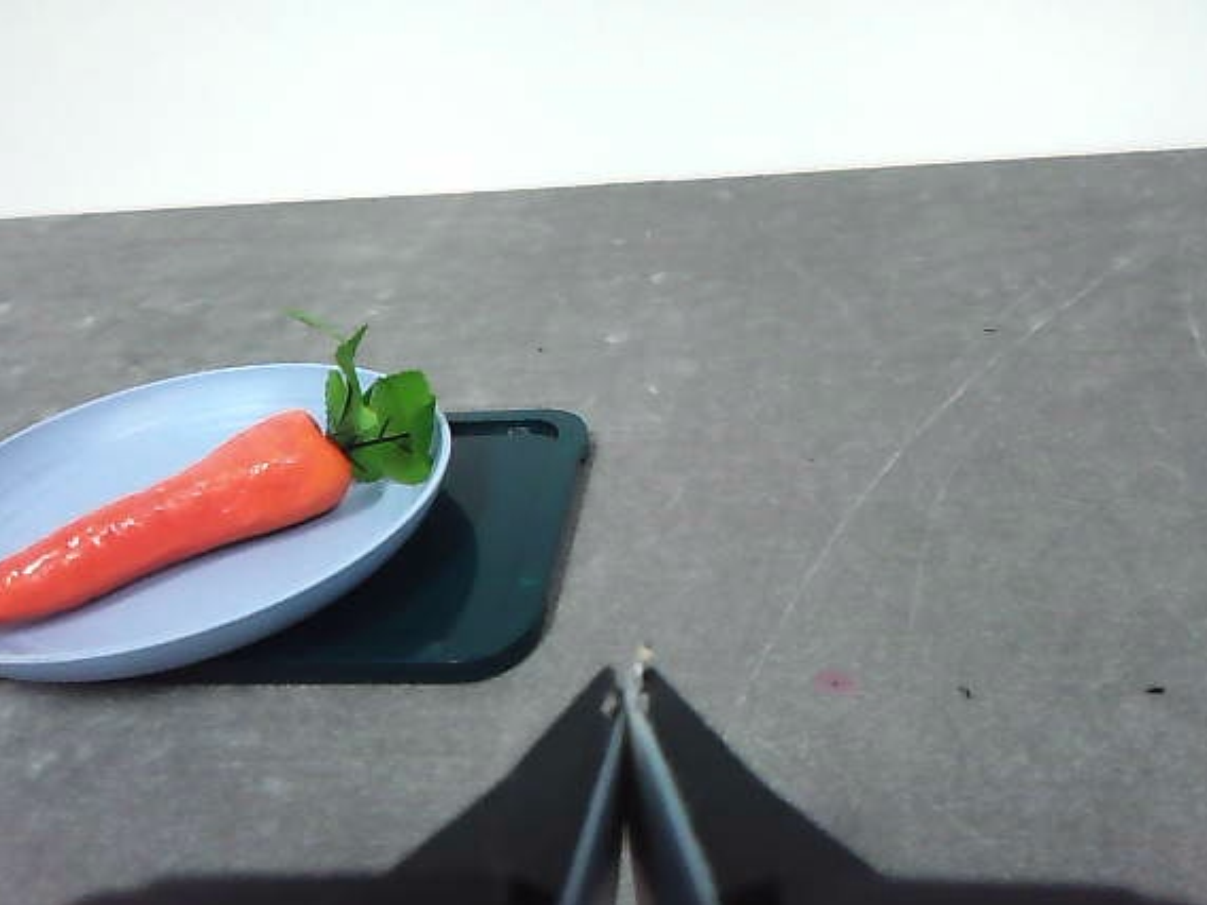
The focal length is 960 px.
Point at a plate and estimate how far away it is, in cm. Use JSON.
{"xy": [115, 445], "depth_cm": 41.3}
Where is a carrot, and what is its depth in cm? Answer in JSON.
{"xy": [281, 472], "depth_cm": 34.7}
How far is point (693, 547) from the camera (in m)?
0.352
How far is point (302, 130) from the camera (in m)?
0.739
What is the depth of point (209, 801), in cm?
27.4
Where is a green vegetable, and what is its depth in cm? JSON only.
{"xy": [381, 423], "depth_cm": 36.9}
